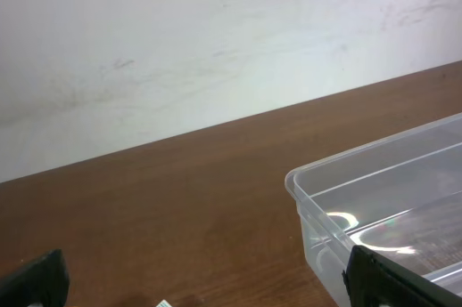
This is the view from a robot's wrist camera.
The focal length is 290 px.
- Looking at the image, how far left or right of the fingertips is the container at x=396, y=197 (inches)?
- right: 7.8 inches
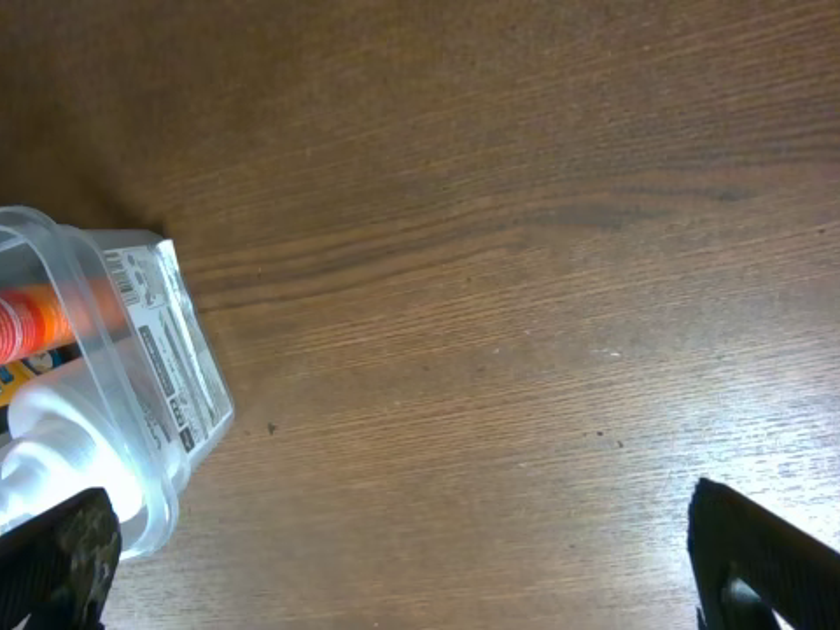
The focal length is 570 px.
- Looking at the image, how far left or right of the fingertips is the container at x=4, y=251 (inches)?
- left: 5.6 inches
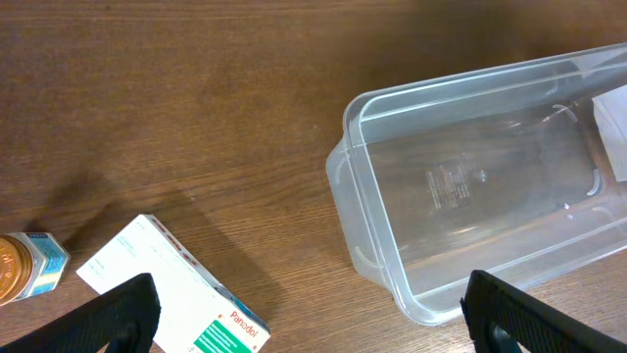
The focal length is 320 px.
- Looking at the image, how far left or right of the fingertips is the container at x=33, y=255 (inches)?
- left: 6.4 inches
